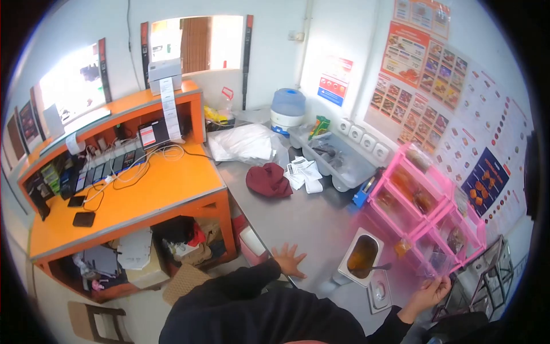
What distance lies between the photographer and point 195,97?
0.77m

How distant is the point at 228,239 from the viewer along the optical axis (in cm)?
107.3

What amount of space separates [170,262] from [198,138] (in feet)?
3.10

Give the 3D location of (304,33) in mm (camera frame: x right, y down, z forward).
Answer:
(234, -960, 888)

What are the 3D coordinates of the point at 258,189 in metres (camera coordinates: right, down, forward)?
(-0.044, 0.058, 0.732)

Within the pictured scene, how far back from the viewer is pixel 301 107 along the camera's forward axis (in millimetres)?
1107

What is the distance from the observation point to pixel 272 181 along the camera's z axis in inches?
29.60

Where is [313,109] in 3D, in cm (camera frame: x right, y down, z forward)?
(30.3, -45.5, 113.3)

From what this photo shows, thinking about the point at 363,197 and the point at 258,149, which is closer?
the point at 363,197

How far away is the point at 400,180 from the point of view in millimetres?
686

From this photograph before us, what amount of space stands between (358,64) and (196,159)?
3.312 feet

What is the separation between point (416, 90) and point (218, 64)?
96.63 inches

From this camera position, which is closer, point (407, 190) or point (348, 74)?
point (407, 190)

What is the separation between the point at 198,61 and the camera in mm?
2034

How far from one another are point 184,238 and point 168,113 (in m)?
0.91

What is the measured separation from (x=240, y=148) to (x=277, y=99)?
460 mm

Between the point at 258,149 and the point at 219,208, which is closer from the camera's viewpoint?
the point at 219,208

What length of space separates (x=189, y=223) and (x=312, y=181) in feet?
3.13

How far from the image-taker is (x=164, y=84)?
653 millimetres

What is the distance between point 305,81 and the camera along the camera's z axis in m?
1.10

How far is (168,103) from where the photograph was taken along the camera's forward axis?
27.06 inches
